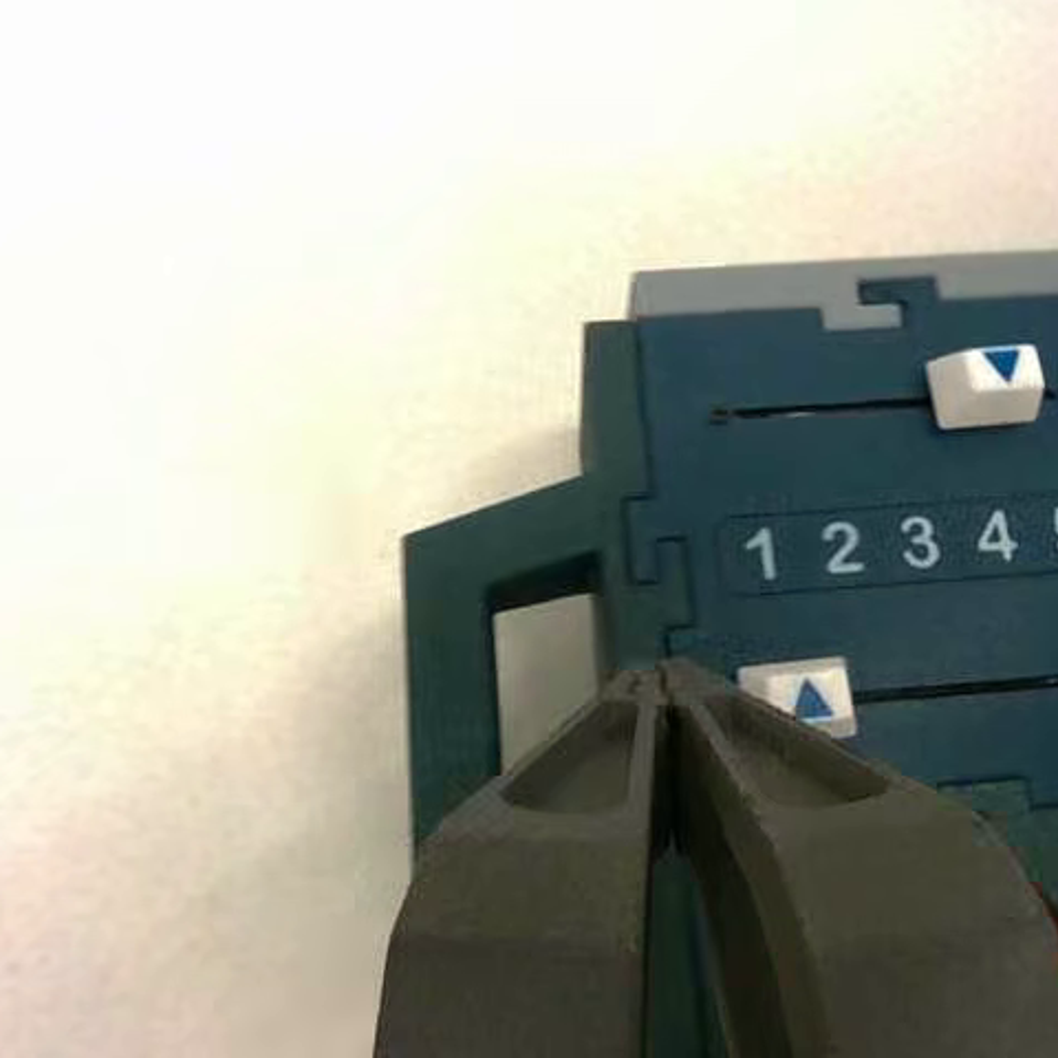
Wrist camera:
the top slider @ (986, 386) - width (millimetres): 19
